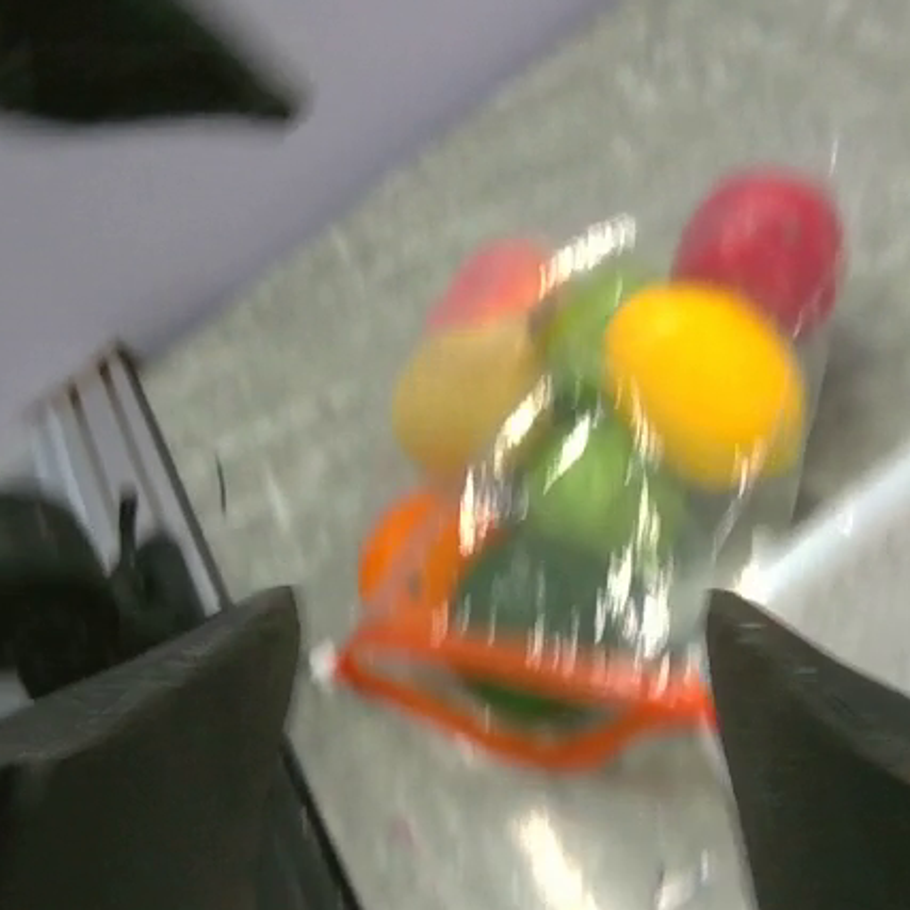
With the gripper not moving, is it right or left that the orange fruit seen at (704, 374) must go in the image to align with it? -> Left
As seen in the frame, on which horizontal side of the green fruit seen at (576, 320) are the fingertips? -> Left
